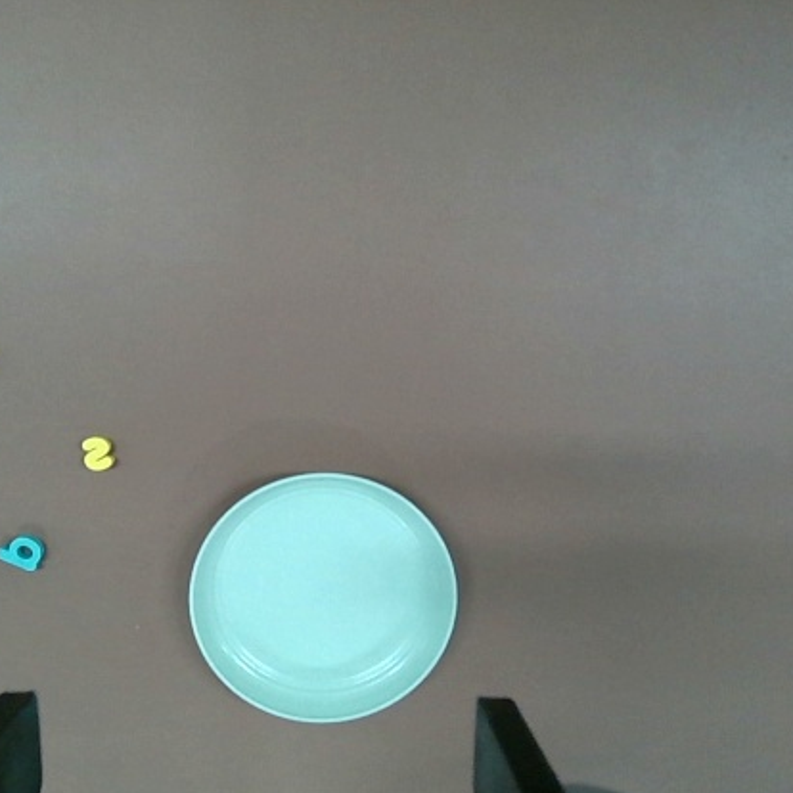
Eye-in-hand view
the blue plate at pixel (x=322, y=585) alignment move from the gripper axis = Right: 2.2 cm, then down: 9.6 cm
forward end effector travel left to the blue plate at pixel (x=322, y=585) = 39.8 cm
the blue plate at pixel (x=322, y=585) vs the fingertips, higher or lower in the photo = Higher
